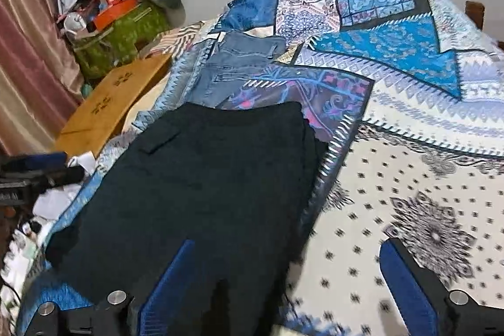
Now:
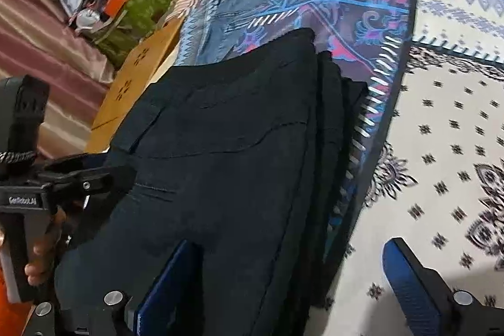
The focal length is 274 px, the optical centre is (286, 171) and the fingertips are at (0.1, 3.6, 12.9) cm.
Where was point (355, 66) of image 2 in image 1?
[321, 132]
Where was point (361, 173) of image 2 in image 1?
[320, 194]
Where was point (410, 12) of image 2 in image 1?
[364, 100]
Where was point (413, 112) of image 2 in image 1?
[355, 165]
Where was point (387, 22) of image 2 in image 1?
[347, 104]
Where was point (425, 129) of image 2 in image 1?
[361, 175]
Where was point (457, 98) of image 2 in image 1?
[385, 160]
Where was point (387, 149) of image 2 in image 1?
[336, 183]
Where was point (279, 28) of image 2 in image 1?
[270, 93]
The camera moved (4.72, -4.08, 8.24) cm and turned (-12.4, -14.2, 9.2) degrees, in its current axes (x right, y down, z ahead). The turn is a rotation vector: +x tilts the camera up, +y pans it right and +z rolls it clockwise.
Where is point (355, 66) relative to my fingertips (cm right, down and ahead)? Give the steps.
Match in image 1: (321, 132)
Lens distortion: too large to triangulate
Depth by eye ≈ 19.4 cm
Right of the camera ≈ 5.3 cm
Down from the camera ≈ -8.0 cm
From the fingertips = (right, down, depth) − fingertips = (5.3, -8.0, 19.4) − (0.1, 3.6, 12.9) = (5.2, -11.6, 6.5) cm
Would closing now pinch that exact spot? no
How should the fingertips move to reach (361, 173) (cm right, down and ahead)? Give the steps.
Match in image 1: (320, 194)
Lens distortion: small
With the camera's turn undone = (320, 194) rotated by (12.4, 14.2, -9.2) degrees = (392, 122)
Disparity in y = 122 − 173 = -51 px
Pixels from centre = 122 − 171 = -49 px
Depth = (focal length × move down − pixels from centre × move ahead) / disparity = (274 × (-4.08) − (-49) × 8.24) / (-51) = (-1117.92 − (-403.76)) / (-51) = -714.16 / (-51) = 14.0 cm
Right of the camera = (x − centre x) × depth / focal length = (361 − 286) × 14.0 / 274 = 3.8 cm
Down from the camera = (y − centre y) × depth / focal length = (173 − 171) × 14.0 / 274 = 0.1 cm
From the fingertips = (right, down, depth) − fingertips = (3.8, 0.1, 14.0) − (0.1, 3.6, 12.9) = (3.7, -3.5, 1.1) cm
Would closing now pinch that exact spot? no
